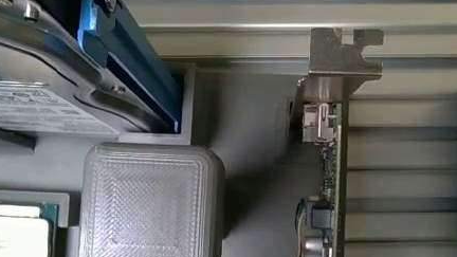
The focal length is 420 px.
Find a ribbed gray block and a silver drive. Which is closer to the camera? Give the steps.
Ribbed gray block: pixel (150, 212), depth ≈ 8.4 cm
Silver drive: pixel (12, 63), depth ≈ 10.8 cm
Comparison: 8.4 < 10.8
Answer: ribbed gray block
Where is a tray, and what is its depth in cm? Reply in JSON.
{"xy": [244, 136], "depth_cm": 22.6}
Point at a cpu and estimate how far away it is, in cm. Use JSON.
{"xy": [5, 254], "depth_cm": 20.8}
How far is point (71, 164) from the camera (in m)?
0.225
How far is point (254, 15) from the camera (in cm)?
23.9
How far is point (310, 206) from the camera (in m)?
0.156
